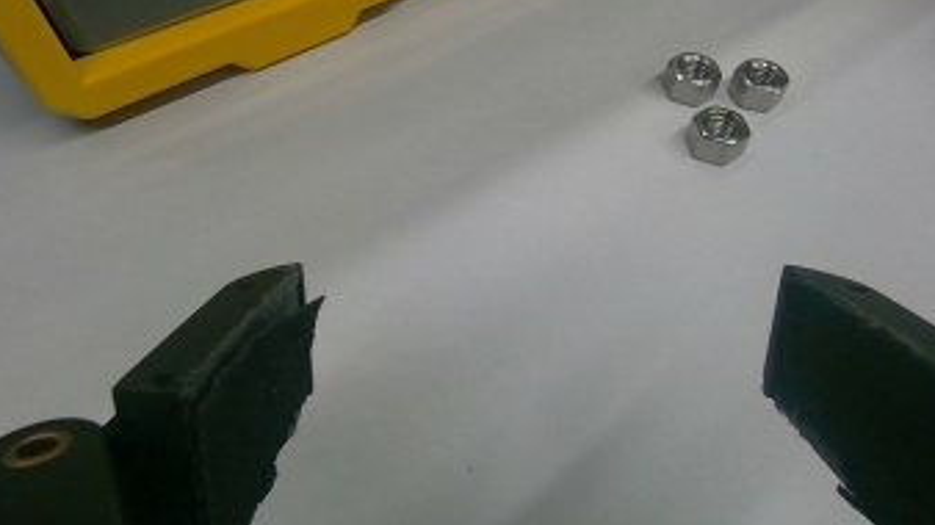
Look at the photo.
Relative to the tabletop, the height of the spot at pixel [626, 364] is 0.000 meters.
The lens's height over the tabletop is 0.173 meters.
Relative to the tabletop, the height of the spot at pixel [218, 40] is 0.020 meters.
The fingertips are 0.077 meters off the tabletop.
